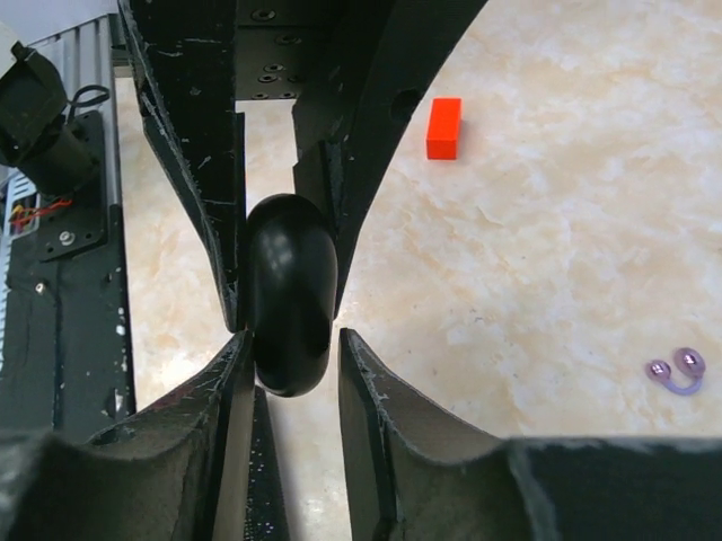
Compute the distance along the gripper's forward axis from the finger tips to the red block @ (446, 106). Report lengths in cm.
Approximately 30.2 cm.

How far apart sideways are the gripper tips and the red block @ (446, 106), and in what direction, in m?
0.121 m to the right.

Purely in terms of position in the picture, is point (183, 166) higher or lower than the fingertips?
Higher.

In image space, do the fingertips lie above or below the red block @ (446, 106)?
Below.

